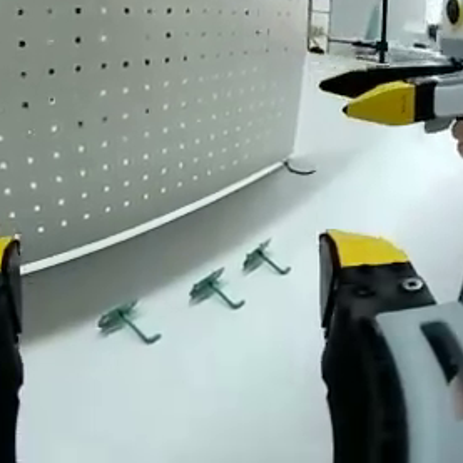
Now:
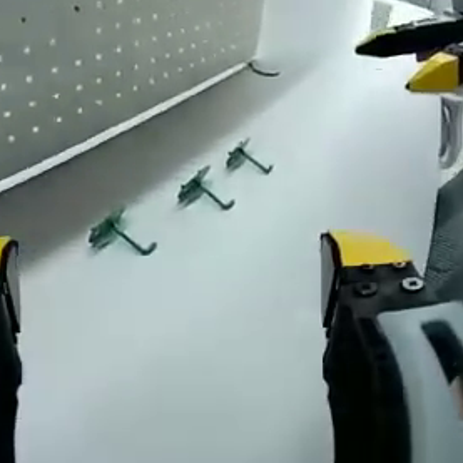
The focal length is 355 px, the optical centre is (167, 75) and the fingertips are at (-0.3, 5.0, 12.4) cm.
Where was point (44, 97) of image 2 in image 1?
[72, 196]
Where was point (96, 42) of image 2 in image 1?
[122, 149]
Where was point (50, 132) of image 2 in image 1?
[77, 227]
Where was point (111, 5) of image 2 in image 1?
[136, 115]
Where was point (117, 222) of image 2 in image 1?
[127, 312]
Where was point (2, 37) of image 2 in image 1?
[32, 143]
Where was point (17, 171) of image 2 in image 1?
[44, 257]
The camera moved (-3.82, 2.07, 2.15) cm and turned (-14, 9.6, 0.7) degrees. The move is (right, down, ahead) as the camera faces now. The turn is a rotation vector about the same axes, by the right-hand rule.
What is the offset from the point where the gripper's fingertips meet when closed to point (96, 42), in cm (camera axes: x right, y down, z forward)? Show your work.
In image 1: (122, 149)
Lens distortion: small
With the camera's turn undone = (122, 149) rotated by (14, -9.6, -0.7) degrees = (61, 63)
Shift in x = 61 − 96 = -35 px
Pixels from centre = 61 − 167 = -106 px
Depth = (focal length × move right − pixels from centre × move ahead) / shift = (355 × (-3.82) − (-106) × 2.15) / (-35) = (-1356.1 − (-227.9)) / (-35) = -1128.2 / (-35) = 32.2 cm
Right of the camera ≈ -6.6 cm
Down from the camera ≈ -3.1 cm
From the fingertips = (right, down, depth) − fingertips = (-6.6, -3.1, 32.2) − (-0.3, 5.0, 12.4) = (-6.3, -8.1, 19.8) cm
Between the fingers? no
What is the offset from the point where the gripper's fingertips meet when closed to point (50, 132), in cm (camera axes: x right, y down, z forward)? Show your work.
In image 1: (77, 227)
Lens distortion: too large to triangulate
Depth by eye ≈ 32.3 cm
Right of the camera ≈ -11.1 cm
Down from the camera ≈ 5.4 cm
From the fingertips = (right, down, depth) − fingertips = (-11.1, 5.4, 32.3) − (-0.3, 5.0, 12.4) = (-10.8, 0.4, 19.9) cm
Between the fingers? no
